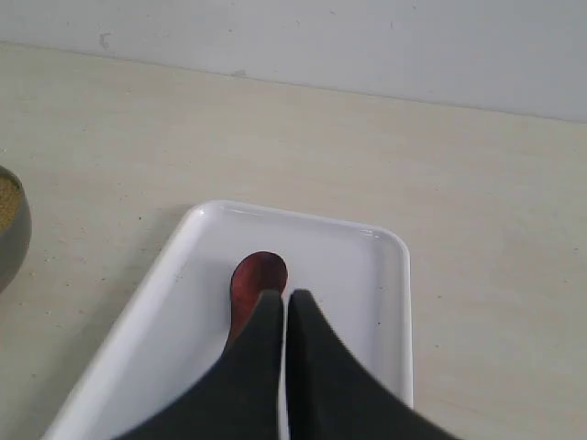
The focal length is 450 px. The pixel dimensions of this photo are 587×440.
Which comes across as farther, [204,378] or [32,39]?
[32,39]

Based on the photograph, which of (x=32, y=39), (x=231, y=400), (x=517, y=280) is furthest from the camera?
(x=32, y=39)

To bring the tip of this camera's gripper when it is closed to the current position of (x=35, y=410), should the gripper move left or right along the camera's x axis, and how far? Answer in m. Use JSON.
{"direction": "left", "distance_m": 0.153}

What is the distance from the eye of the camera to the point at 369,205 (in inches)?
18.04

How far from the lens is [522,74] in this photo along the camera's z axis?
24.81 inches

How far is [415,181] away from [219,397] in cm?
45.8

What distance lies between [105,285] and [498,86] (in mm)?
572

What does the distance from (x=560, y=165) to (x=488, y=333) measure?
0.309 m

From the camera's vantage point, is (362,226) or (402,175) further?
(402,175)

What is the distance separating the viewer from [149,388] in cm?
28.6

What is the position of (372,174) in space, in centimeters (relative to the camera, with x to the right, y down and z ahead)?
(9.0, -3.0, 50.6)

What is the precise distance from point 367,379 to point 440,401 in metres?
0.252

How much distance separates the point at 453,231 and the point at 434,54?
1.006 feet

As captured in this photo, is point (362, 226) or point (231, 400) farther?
point (362, 226)

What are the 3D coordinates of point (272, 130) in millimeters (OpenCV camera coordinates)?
(-25, -90, 574)

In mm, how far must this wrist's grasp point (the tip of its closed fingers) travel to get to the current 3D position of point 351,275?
263

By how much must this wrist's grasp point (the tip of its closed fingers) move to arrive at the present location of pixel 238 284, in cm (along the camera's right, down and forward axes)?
(-4.0, 3.1, 22.0)

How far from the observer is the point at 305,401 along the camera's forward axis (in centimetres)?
8.0

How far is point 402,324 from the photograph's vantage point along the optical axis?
33.5cm

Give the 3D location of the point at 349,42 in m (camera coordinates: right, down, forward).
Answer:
(0.081, -0.223, 0.636)

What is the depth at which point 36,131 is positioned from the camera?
0.531 meters

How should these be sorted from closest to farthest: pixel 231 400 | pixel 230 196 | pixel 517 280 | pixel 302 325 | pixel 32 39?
pixel 231 400
pixel 302 325
pixel 517 280
pixel 230 196
pixel 32 39

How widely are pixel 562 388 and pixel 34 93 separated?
2.170 ft

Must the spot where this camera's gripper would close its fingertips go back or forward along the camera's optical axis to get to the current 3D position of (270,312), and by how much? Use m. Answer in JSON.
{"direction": "back", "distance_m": 0.020}

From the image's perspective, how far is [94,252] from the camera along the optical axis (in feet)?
1.252

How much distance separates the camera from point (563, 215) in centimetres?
46.6

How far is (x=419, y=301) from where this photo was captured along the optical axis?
1.180 ft
